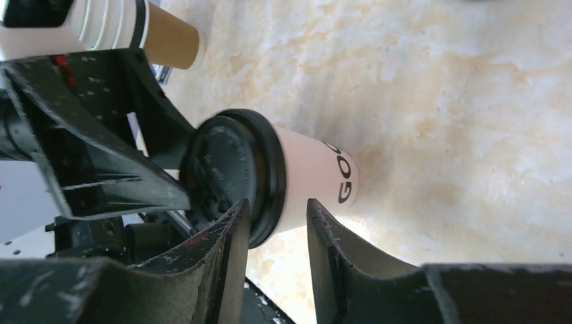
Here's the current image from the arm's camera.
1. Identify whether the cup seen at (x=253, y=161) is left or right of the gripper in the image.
Left.
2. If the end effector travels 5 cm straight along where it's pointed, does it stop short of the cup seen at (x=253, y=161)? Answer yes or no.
No.
